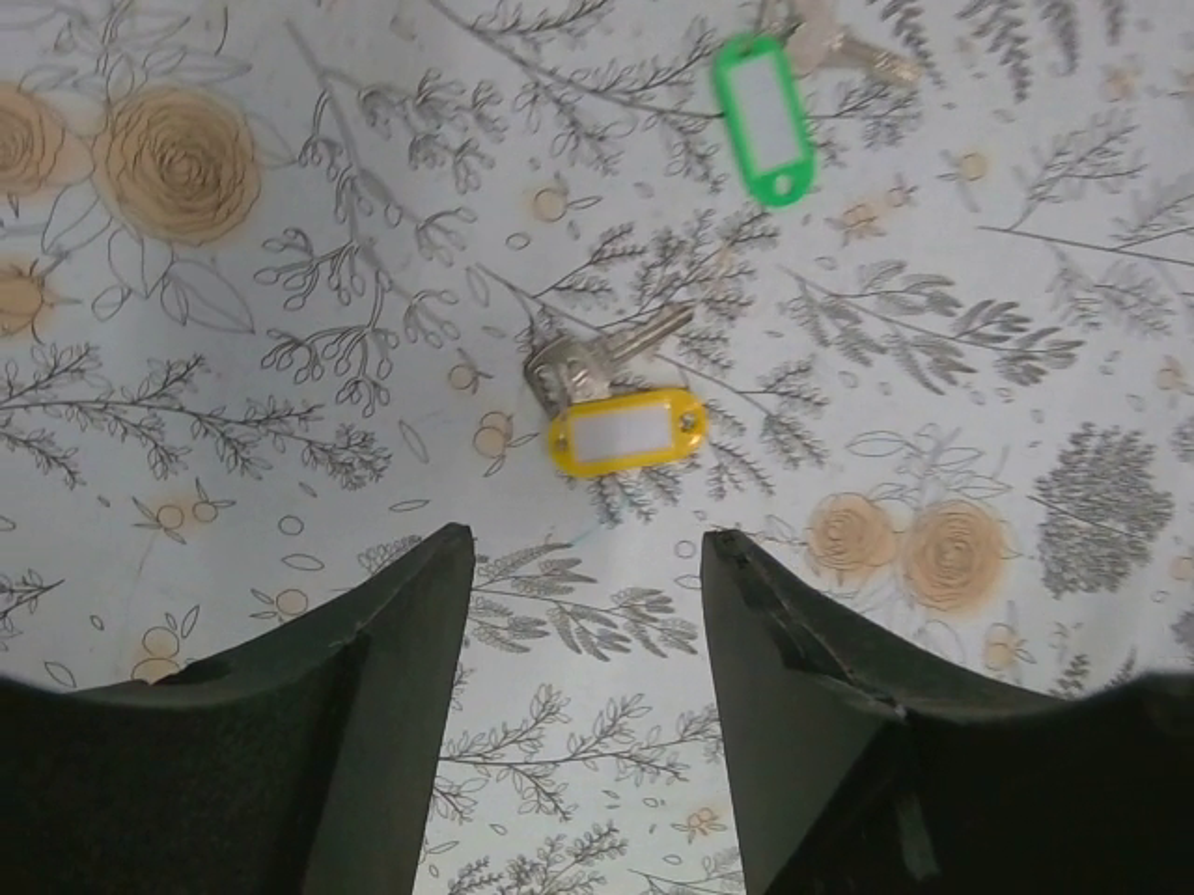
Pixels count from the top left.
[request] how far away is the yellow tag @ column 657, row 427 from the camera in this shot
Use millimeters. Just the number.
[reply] 217
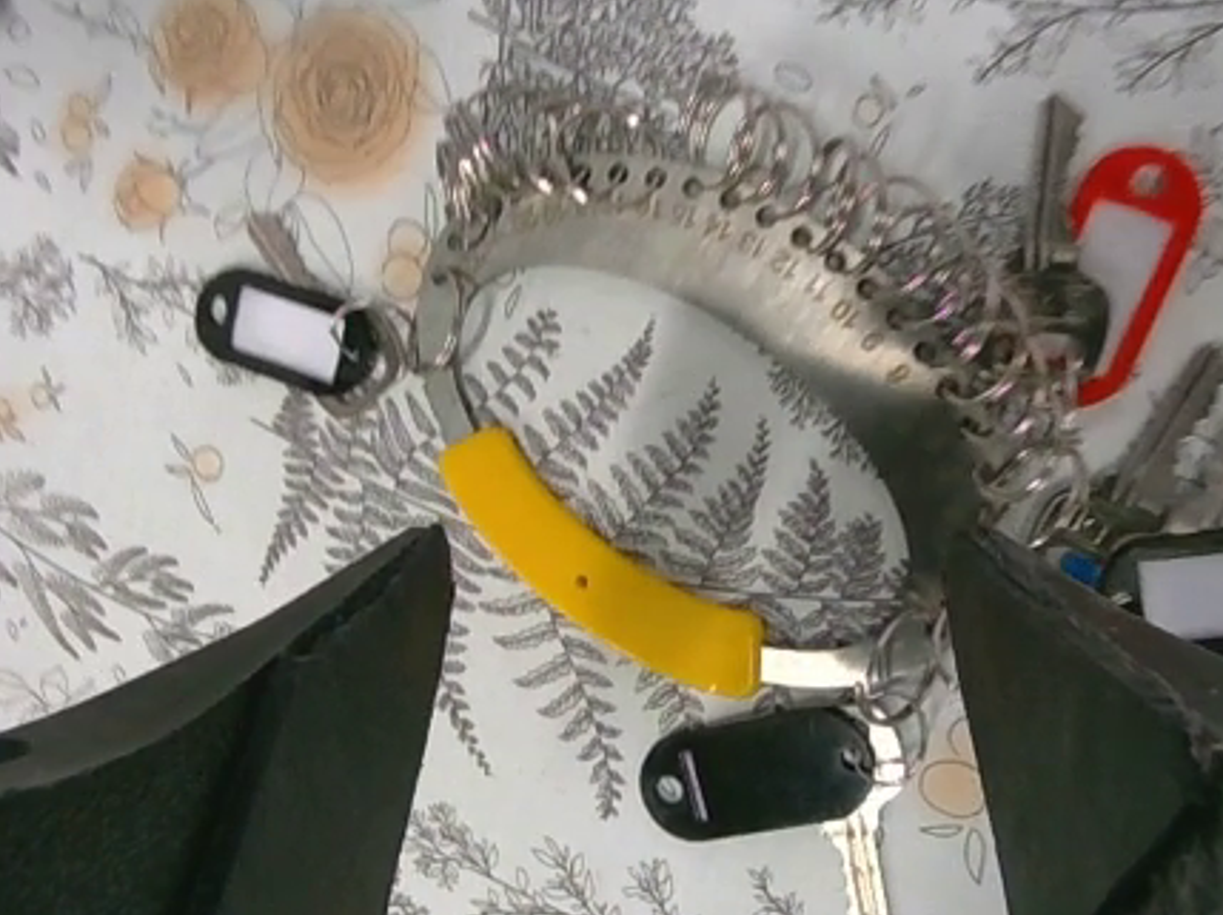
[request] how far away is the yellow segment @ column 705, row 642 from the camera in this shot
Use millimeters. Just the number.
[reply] 220
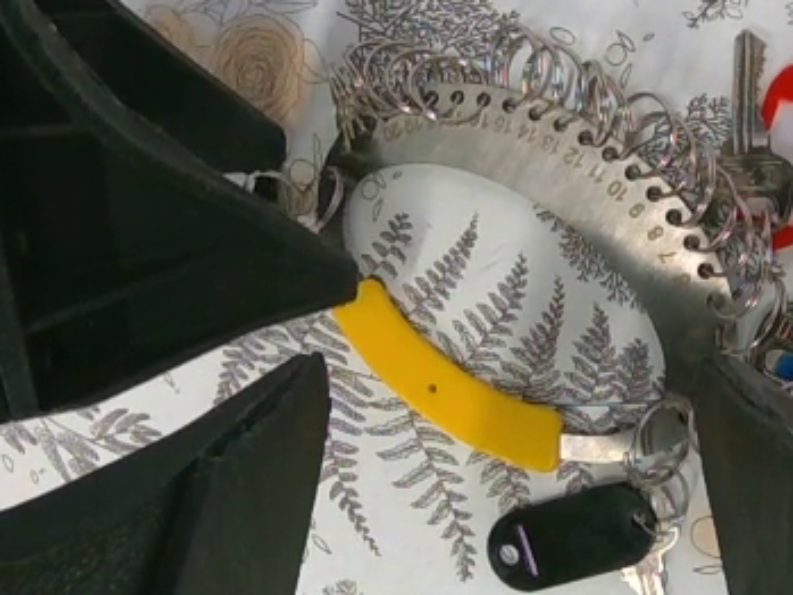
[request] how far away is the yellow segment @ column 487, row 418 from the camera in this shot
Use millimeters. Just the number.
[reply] 246
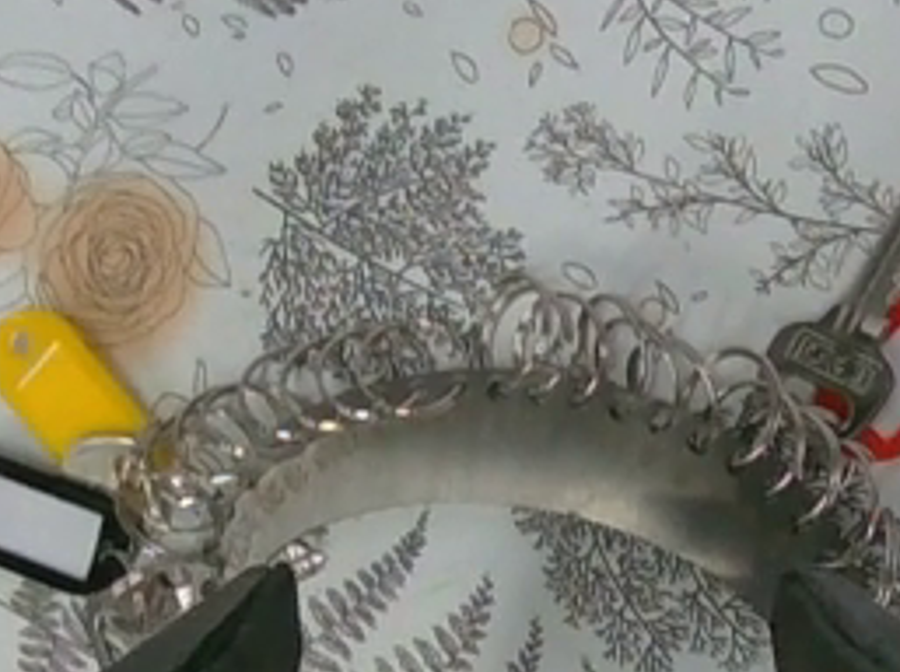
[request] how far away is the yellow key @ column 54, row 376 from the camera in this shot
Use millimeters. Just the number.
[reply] 287
